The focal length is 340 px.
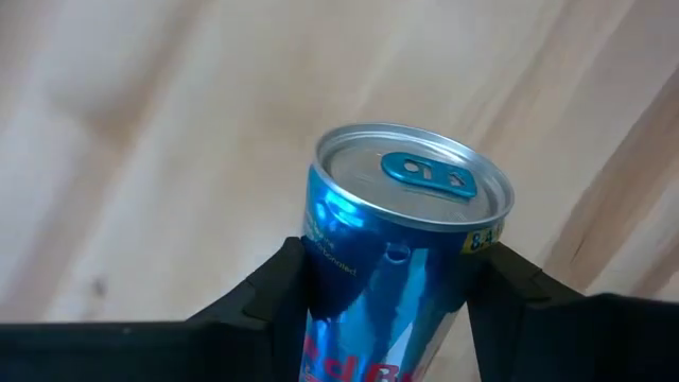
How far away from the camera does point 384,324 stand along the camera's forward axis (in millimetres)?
84

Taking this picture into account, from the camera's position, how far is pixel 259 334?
0.05 m

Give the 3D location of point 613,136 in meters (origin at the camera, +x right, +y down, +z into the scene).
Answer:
(0.150, -0.032, 0.188)

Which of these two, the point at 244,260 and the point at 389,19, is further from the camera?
the point at 244,260

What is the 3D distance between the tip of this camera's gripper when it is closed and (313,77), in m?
0.10

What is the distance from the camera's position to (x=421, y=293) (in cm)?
8.0

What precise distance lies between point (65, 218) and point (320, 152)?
0.510 ft

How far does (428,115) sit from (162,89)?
5.11 inches

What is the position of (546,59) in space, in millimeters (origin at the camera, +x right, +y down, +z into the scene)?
(105, -69, 175)

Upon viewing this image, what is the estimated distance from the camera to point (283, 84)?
166 mm

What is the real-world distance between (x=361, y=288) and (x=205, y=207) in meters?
0.12

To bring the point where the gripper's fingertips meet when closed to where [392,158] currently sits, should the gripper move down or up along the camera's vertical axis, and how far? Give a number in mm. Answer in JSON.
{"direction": "up", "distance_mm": 29}

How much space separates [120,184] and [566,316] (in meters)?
0.19

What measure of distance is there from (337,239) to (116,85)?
14.4 cm

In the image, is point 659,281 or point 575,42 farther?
point 659,281

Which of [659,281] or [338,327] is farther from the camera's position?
[659,281]

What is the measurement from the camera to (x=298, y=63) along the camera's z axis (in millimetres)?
164

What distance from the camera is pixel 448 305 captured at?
0.09 meters

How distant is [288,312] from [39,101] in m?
0.17

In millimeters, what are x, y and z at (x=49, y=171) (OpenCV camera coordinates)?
(-142, -11, 165)

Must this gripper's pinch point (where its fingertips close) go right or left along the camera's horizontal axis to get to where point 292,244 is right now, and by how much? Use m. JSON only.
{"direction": "left", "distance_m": 0.024}

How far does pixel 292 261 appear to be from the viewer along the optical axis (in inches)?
3.31

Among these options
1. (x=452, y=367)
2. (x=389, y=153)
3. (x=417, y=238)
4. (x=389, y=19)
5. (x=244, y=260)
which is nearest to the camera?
(x=417, y=238)

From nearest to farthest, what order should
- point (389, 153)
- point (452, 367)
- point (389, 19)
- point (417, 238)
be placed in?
point (417, 238) → point (389, 153) → point (389, 19) → point (452, 367)

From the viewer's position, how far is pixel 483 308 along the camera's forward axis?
6.7 centimetres

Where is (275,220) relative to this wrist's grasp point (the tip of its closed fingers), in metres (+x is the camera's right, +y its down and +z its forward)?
(-0.045, -0.005, 0.072)

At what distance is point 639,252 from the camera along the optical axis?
0.680 feet
